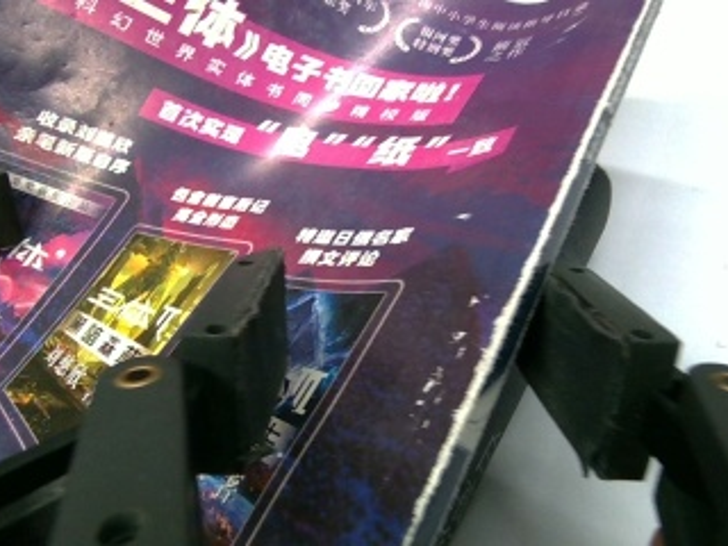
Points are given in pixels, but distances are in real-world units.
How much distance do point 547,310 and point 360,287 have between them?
0.142ft

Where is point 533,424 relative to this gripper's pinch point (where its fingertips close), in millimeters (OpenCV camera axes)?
(36, 34, 19)

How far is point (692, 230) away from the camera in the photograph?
152 mm

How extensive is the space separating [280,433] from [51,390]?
88 millimetres

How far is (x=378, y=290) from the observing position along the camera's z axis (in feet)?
0.366

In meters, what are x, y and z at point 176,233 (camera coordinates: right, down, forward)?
(-0.061, -0.013, 0.161)

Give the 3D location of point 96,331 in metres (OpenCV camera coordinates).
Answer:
(-0.083, 0.018, 0.153)

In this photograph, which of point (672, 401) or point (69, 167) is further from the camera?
point (69, 167)

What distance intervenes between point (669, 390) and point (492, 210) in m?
0.049

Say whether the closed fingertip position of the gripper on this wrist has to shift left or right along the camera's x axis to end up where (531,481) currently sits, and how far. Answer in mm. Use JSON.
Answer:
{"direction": "right", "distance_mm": 33}

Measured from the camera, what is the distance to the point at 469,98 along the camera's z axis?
142 mm

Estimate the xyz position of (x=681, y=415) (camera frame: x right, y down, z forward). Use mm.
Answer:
(42, 19, 65)

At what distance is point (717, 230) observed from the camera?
0.493 ft

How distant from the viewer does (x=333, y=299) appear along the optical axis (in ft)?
0.386

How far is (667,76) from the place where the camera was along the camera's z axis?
0.640 ft

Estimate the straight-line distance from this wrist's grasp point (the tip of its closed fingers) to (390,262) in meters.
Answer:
0.010

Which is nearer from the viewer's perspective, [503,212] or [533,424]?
[503,212]

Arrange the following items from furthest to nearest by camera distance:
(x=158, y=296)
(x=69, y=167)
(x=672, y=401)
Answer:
1. (x=69, y=167)
2. (x=158, y=296)
3. (x=672, y=401)

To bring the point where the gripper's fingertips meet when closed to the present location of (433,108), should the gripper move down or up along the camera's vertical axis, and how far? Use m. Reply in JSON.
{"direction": "up", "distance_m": 0.056}

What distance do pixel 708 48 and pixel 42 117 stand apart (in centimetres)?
26.9

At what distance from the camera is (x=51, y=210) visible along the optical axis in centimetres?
17.9

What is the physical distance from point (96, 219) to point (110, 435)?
137 mm

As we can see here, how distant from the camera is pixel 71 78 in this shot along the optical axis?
0.647 feet

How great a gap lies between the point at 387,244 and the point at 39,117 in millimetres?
164

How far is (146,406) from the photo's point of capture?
0.061 metres

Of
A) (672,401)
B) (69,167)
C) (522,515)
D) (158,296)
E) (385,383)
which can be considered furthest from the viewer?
(69,167)

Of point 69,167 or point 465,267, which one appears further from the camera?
point 69,167
